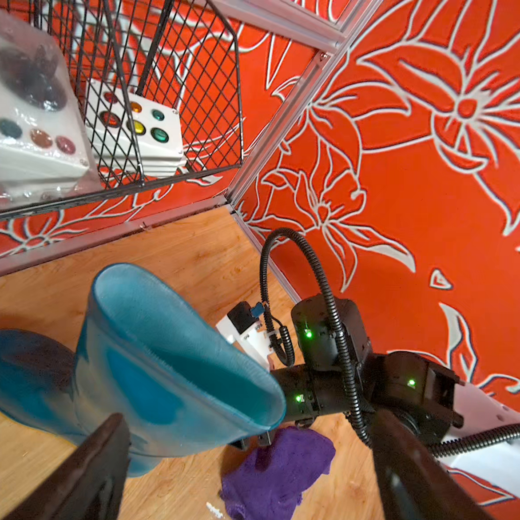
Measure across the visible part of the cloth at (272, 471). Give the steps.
Real span ≈ 10.1 cm
Edge pixels: (255, 450), (299, 503)
Apparent span = √((299 - 255)² + (503 - 450)²) = 69 px
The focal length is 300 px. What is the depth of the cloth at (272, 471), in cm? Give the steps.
Depth = focal length × real span / apparent span = 300 × 10.1 / 69 = 43.9 cm
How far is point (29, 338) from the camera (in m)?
0.368
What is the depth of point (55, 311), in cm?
42.6
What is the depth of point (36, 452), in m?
0.340
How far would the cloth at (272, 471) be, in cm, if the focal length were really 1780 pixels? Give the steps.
Depth = focal length × real span / apparent span = 1780 × 10.1 / 69 = 260.6 cm
